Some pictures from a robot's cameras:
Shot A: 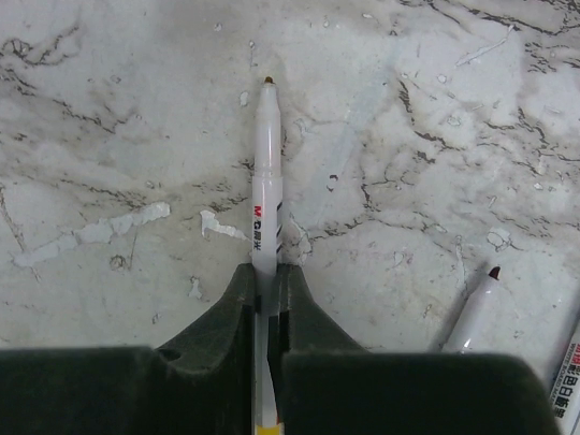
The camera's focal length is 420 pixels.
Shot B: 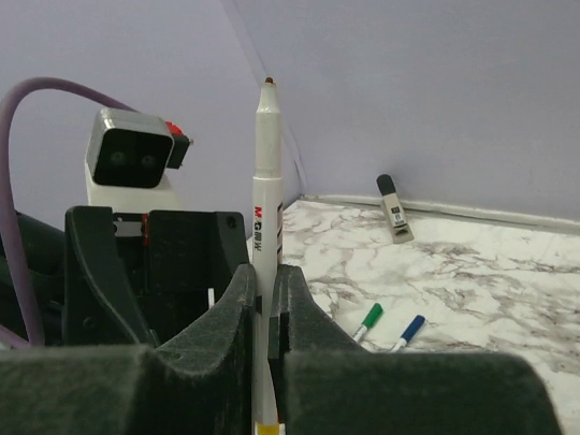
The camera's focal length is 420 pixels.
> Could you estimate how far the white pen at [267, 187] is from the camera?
14.1 centimeters.
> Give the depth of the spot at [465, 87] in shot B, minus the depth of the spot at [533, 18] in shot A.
47.0 centimeters.
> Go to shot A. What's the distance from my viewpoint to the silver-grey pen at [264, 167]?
14.0 centimeters.
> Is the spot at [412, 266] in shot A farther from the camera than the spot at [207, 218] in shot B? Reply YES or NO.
NO.
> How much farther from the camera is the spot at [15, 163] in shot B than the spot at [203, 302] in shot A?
44.0 centimeters.
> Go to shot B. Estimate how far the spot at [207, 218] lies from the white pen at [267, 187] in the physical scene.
14.0 centimeters.
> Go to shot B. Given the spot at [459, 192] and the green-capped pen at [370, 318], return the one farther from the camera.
The spot at [459, 192].
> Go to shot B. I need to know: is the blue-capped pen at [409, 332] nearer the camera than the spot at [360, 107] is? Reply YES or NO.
YES.
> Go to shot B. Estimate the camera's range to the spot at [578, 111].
52.2 centimeters.
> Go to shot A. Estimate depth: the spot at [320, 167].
14.4 centimeters.
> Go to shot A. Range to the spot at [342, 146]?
14.2 centimeters.
